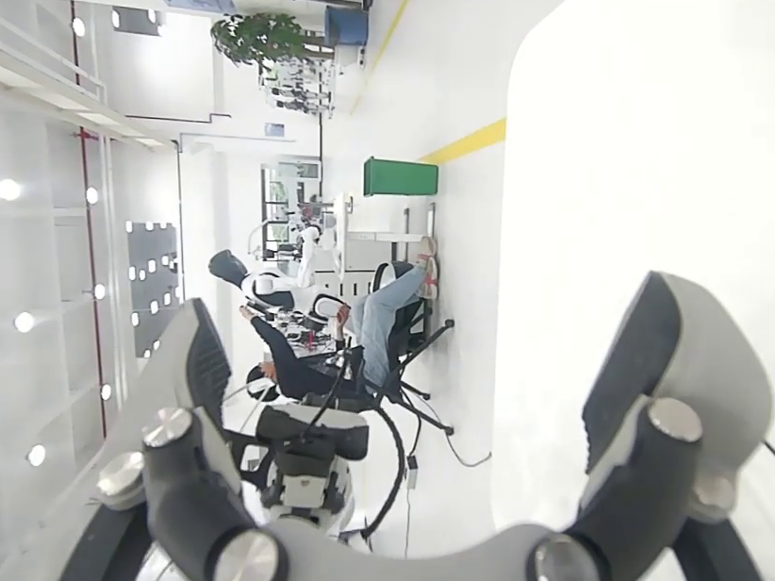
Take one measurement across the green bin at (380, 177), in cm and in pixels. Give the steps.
True size: about 47.3 cm
Opposite edges: (364, 176), (437, 176)
Apparent size = 437 - 364 = 73 px
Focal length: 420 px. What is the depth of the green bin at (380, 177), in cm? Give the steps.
Distance from the camera = focal length * true size / apparent size = 420 * 47.3 / 73 = 272.1 cm
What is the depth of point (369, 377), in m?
2.59
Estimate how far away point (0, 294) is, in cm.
450.0
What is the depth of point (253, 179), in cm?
678.4
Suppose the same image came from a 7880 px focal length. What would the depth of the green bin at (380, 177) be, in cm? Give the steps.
Distance from the camera = focal length * true size / apparent size = 7880 * 47.3 / 73 = 5105.8 cm
